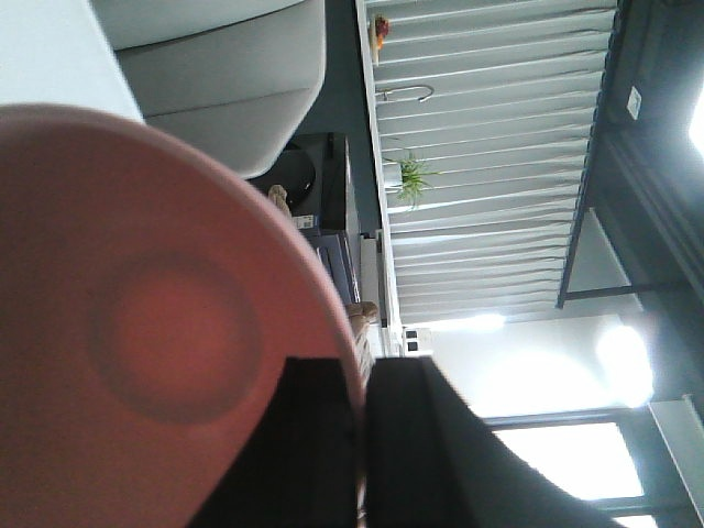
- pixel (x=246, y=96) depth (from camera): 1023 mm
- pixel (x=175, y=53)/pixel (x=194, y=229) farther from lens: pixel (x=175, y=53)
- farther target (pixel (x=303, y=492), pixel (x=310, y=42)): pixel (x=310, y=42)
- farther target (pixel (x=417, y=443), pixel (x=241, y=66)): pixel (x=241, y=66)
